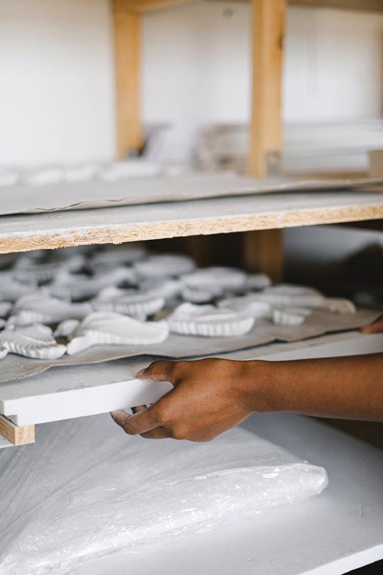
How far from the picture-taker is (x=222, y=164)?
217 cm

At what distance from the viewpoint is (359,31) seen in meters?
2.84

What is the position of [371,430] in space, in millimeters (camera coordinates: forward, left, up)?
(1611, -445, -354)

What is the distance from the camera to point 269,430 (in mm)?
1397

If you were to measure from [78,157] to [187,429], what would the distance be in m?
1.75

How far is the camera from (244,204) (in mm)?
1218

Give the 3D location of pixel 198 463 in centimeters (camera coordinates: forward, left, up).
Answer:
(115, -1, -31)

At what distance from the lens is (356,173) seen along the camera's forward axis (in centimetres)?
183

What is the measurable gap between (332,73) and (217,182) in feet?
4.94

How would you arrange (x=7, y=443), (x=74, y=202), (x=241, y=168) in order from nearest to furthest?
(x=7, y=443)
(x=74, y=202)
(x=241, y=168)

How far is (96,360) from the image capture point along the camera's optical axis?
105 cm

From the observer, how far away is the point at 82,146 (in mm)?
2479

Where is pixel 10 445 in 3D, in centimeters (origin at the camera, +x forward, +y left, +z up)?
(91, 25, -22)

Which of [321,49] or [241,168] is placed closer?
[241,168]

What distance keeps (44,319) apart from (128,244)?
116cm

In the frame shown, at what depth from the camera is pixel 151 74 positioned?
2.53 m

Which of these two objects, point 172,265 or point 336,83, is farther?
point 336,83

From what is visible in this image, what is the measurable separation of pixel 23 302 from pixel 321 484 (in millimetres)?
689

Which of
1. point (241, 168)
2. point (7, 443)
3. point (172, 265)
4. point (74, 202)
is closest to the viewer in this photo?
point (7, 443)

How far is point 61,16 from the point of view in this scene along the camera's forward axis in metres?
2.33

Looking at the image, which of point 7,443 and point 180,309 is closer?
point 7,443

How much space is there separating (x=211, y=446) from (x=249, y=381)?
1.02 feet

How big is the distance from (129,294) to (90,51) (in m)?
1.36
